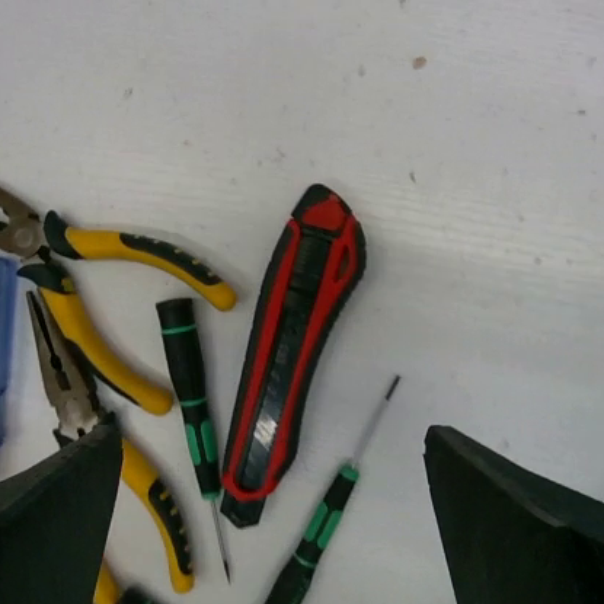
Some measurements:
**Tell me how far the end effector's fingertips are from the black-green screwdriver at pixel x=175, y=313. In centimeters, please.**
Around 12 centimeters, I'd say.

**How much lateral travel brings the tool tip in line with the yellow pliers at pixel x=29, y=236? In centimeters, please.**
Best guess: 11 centimeters to the left.

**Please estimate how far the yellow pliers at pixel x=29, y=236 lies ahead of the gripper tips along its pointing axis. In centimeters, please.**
Roughly 13 centimeters ahead of the tips.

